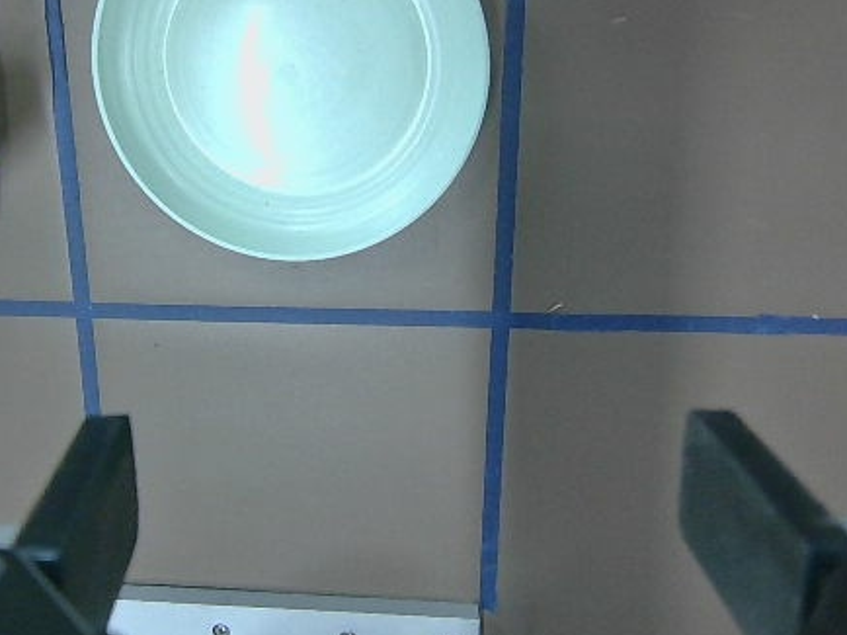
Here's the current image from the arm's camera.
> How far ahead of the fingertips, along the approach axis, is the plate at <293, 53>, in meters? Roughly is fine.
0.33
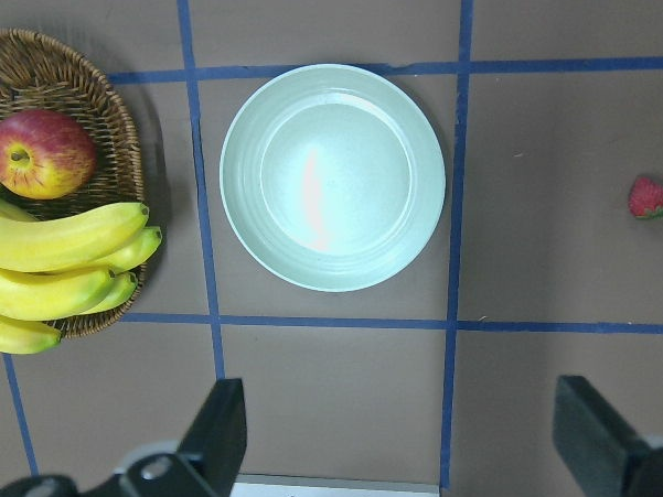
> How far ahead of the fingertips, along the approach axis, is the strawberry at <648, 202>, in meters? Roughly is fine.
0.29
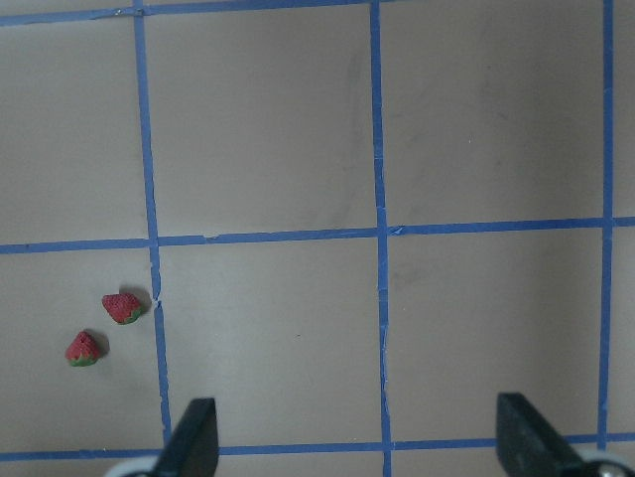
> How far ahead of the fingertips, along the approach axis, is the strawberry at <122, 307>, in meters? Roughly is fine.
0.31
